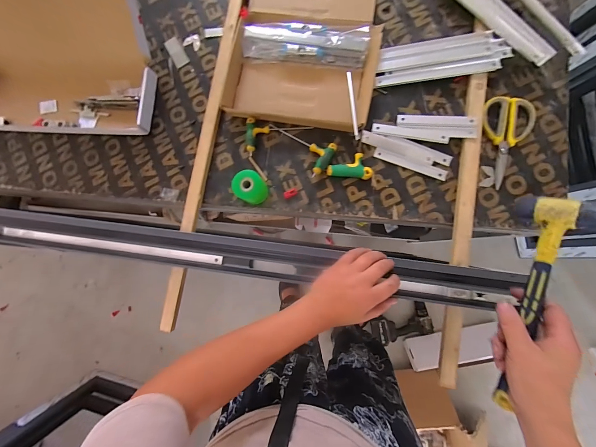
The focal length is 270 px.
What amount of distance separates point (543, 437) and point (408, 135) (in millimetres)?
457

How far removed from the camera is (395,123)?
523 mm

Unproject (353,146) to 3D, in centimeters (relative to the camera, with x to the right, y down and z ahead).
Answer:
(10.8, -14.9, 52.2)

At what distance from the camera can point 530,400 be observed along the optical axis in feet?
0.912

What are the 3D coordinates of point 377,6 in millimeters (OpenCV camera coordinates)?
(161, -442, 549)

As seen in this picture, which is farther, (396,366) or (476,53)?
(396,366)

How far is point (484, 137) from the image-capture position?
50.3 centimetres

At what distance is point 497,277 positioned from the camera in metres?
0.399

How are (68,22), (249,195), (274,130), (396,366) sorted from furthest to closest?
(396,366) > (68,22) > (274,130) > (249,195)

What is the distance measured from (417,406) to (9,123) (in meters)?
1.632

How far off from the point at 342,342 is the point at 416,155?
651mm

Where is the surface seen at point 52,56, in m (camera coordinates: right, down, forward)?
(-0.635, -0.433, 0.697)

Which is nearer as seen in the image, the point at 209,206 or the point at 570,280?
the point at 209,206

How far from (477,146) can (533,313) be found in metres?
0.303

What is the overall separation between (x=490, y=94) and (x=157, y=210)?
129.6cm

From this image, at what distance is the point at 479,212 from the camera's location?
496 mm

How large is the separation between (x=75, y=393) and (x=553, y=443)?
67.24 inches

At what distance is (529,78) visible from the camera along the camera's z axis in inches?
19.82

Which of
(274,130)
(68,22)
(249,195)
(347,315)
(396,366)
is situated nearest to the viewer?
(347,315)

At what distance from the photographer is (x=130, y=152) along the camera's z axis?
22.71 inches

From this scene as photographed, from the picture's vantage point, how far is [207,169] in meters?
0.544

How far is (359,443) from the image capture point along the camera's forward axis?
0.338m

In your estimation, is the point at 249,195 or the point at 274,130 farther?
the point at 274,130
